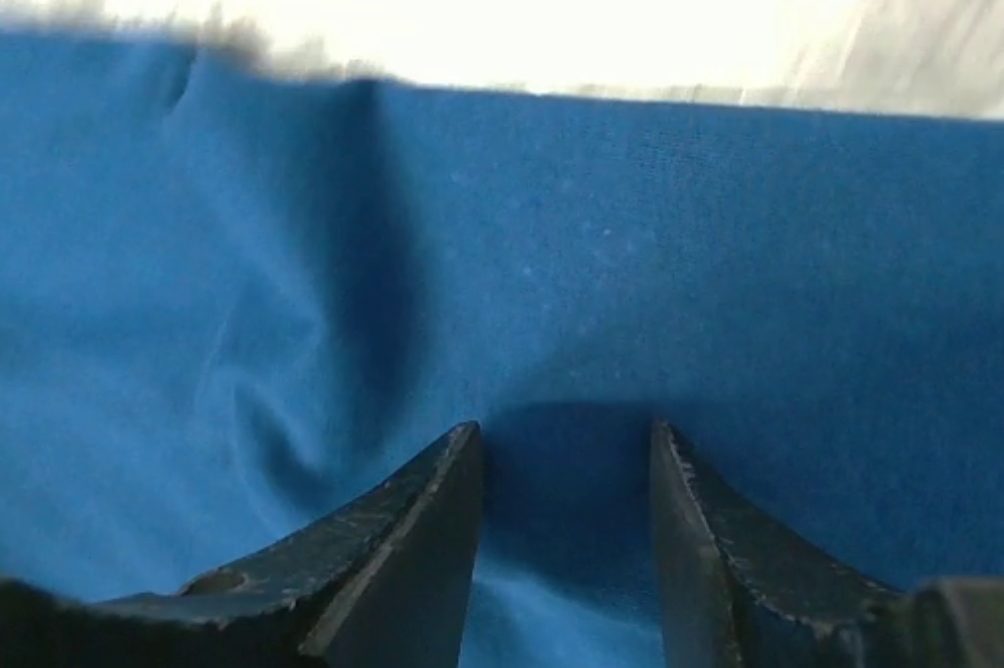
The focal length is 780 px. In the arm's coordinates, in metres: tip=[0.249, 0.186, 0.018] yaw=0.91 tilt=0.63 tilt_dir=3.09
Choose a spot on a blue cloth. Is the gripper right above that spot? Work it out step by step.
Blue cloth: at (229, 288)
Where the gripper would land: (566, 441)
Error right in the image: about -0.081 m
Error up in the image: about 0.022 m
Image right, in the arm's axes = (cos(yaw), sin(yaw)) = (cos(0.91), sin(0.91)) = (0.614, 0.790)
Image up, in the arm's axes = (-sin(yaw), cos(yaw)) = (-0.790, 0.614)
Move = error right * image right + error up * image up = -0.081 * (0.614, 0.790) + 0.022 * (-0.790, 0.614) = (-0.067, -0.050) m
Goal = tip + move = (0.249, 0.186) + (-0.067, -0.050) = (0.182, 0.136) m
Distance to move = sqrt((-0.067)^2 + (-0.050)^2) = 0.084 m
Lined up (within 0.02 m)? 0.084 >= 0.02, so no
